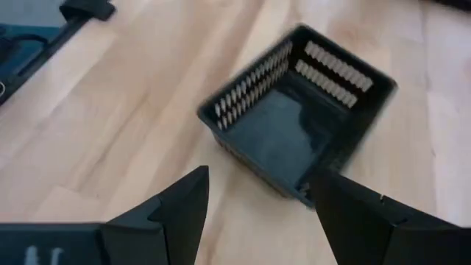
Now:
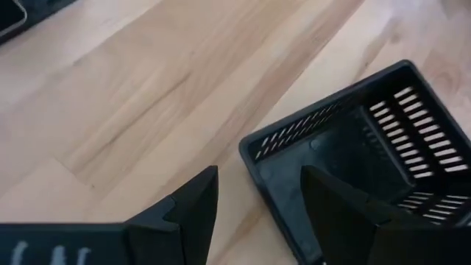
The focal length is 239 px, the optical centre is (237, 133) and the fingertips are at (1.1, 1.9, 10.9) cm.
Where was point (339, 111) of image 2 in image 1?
[271, 77]
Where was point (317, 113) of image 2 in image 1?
[250, 80]
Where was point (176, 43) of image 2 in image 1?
[130, 74]
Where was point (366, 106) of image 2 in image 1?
[293, 69]
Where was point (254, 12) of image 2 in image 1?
[184, 33]
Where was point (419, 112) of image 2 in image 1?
[326, 57]
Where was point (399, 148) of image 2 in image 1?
[328, 90]
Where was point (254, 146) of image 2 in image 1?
[209, 112]
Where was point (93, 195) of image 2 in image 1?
[99, 202]
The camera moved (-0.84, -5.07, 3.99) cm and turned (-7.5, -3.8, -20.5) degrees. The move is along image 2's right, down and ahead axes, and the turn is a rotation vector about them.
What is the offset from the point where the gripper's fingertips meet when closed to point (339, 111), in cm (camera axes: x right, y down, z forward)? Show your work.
In image 1: (271, 77)
Lens distortion: small
Corrected for the turn = (271, 77) rotated by (7.5, 3.8, 20.5) degrees = (313, 62)
Disparity in y = 62 − 111 = -49 px
Pixels from centre = 62 − 133 = -71 px
Depth = (focal length × move down − pixels from centre × move ahead) ÷ disparity = (239 × (-5.07) − (-71) × 3.99) ÷ (-49) = (-1211.73 − (-283.29)) ÷ (-49) = -928.44 ÷ (-49) = 18.9 cm
Right of the camera = (x − centre x) × depth ÷ focal length = (339 − 237) × 18.9 ÷ 239 = 8.1 cm
Down from the camera = (y − centre y) × depth ÷ focal length = (111 − 133) × 18.9 ÷ 239 = -1.7 cm
Offset = (right, down, depth) − fingertips = (8.1, -1.7, 18.9) − (1.1, 1.9, 10.9) = (7.0, -3.6, 8.0) cm
Is that point where the fingertips would close? no
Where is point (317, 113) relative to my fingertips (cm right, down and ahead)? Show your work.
In image 1: (250, 80)
Lens distortion: small
Corrected for the turn = (250, 80) rotated by (7.5, 3.8, 20.5) degrees = (291, 57)
Disparity in y = 57 − 113 = -56 px
Pixels from centre = 57 − 133 = -76 px
Depth = (focal length × move down − pixels from centre × move ahead) ÷ disparity = (239 × (-5.07) − (-76) × 3.99) ÷ (-56) = (-1211.73 − (-303.24)) ÷ (-56) = -908.49 ÷ (-56) = 16.2 cm
Right of the camera = (x − centre x) × depth ÷ focal length = (317 − 237) × 16.2 ÷ 239 = 5.4 cm
Down from the camera = (y − centre y) × depth ÷ focal length = (113 − 133) × 16.2 ÷ 239 = -1.4 cm
Offset = (right, down, depth) − fingertips = (5.4, -1.4, 16.2) − (1.1, 1.9, 10.9) = (4.3, -3.3, 5.3) cm
Is that point where the fingertips would close? no
